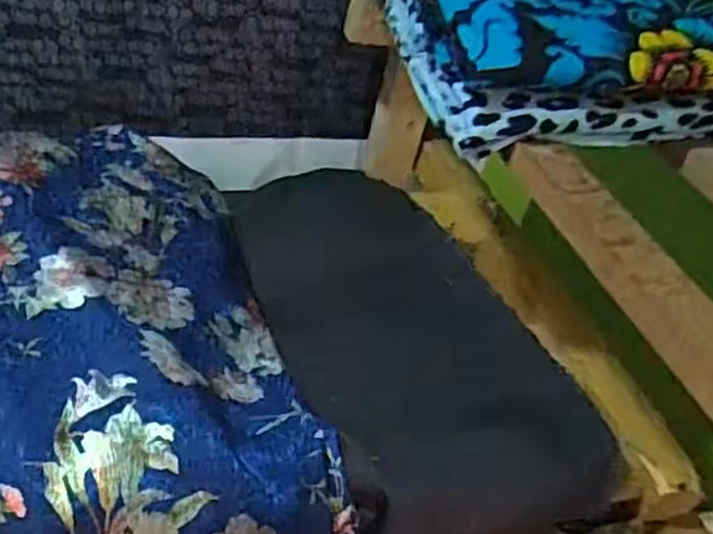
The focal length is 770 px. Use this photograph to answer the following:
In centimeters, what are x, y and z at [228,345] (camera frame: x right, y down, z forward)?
(-10.9, 6.7, 64.1)

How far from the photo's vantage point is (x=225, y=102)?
39.41 inches

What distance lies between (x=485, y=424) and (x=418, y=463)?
6.8 centimetres

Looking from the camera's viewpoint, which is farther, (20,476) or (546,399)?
(546,399)

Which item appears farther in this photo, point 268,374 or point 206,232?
point 206,232

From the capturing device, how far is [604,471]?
0.649 metres

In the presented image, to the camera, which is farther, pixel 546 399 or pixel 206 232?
pixel 206 232

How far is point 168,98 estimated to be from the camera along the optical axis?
969 mm

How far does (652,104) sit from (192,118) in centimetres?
55.6

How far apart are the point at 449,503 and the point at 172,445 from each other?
215mm

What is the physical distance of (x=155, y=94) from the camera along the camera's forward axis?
0.960 meters

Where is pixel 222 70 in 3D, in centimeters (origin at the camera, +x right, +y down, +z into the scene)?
(-17.2, -24.4, 97.7)

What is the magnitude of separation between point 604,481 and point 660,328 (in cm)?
21.1

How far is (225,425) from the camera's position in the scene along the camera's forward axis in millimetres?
554

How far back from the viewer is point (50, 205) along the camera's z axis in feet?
2.200

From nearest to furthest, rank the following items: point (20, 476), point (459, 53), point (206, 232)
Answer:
point (20, 476) → point (459, 53) → point (206, 232)

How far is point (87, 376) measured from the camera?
542 millimetres

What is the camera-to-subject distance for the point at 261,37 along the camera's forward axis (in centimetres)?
97.5

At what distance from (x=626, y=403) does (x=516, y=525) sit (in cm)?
16.7

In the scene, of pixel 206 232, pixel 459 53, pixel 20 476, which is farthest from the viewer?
pixel 206 232

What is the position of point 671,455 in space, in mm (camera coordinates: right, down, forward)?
(250, 158, 683)

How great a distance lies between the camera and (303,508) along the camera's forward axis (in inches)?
21.19

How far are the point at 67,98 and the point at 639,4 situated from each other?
2.019ft
